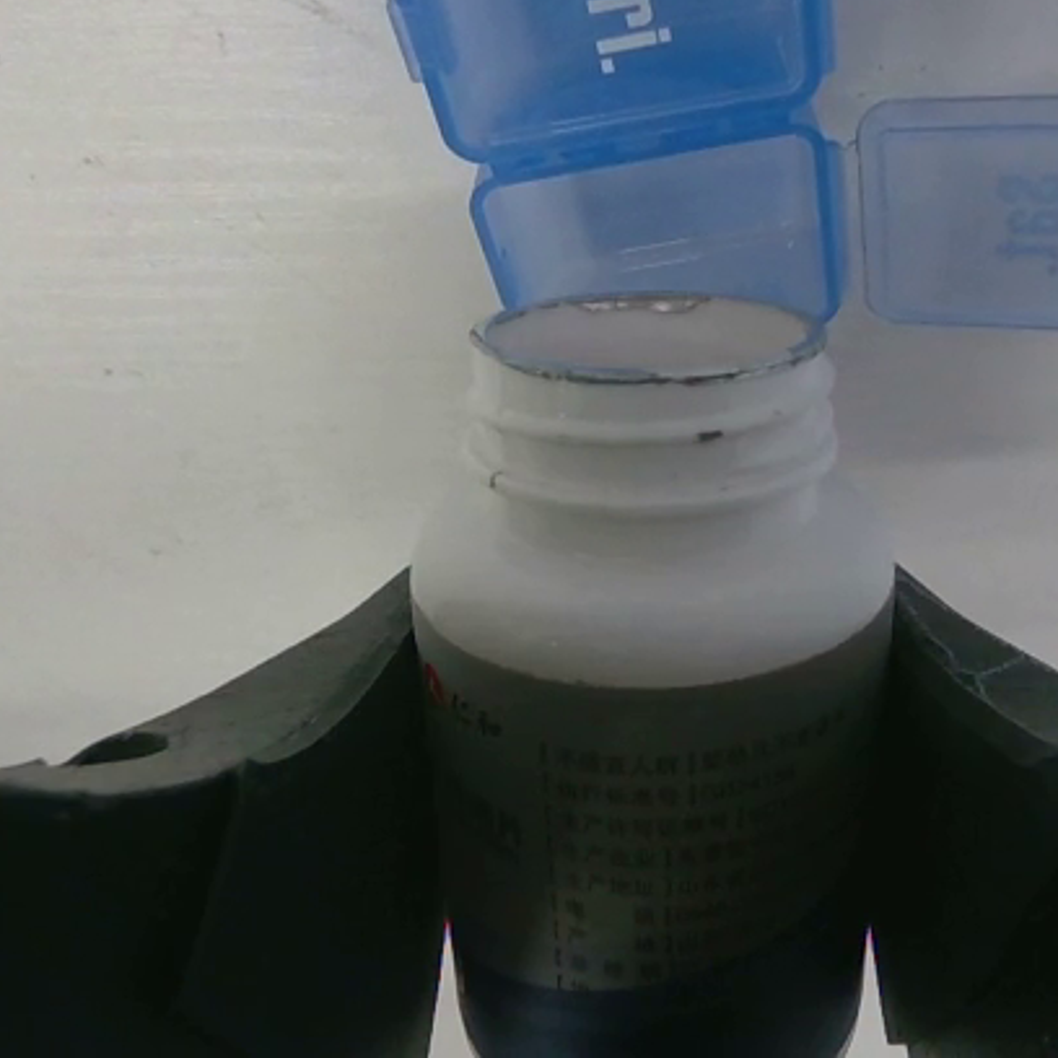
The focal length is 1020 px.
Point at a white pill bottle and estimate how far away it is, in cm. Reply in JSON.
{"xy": [652, 576], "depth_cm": 8.7}
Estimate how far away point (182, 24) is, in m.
0.113
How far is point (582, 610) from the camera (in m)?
0.086
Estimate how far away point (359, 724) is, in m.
0.085
